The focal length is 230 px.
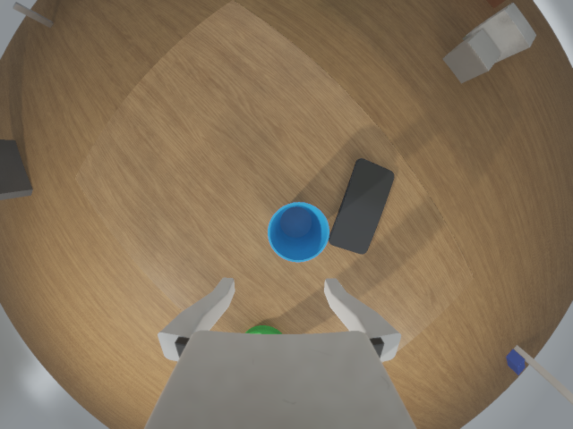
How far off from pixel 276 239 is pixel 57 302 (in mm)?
2432

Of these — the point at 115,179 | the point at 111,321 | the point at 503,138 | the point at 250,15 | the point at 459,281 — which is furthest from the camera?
the point at 111,321

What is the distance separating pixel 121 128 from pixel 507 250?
228.4 cm

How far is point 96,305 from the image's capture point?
4.082ft

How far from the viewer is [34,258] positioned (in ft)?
3.91

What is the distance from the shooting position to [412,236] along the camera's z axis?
1.316 feet

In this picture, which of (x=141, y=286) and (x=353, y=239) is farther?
(x=141, y=286)

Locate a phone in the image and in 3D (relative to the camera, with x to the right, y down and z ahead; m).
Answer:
(362, 206), at (0.131, -0.013, 0.383)

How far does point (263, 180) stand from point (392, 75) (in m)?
1.15

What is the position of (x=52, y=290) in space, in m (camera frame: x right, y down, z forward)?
(-2.154, 0.696, 1.239)

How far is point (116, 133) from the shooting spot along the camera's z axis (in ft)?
1.19

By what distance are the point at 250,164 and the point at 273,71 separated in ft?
0.58

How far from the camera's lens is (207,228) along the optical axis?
1.298ft

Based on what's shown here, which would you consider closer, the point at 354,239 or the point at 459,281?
the point at 354,239

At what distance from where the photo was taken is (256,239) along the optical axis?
39.9 centimetres

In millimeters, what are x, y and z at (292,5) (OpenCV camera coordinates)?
(34, -1216, 947)

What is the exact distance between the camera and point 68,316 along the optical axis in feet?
4.20

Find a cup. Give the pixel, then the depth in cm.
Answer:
(298,231), 39.3 cm

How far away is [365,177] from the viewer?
375 millimetres
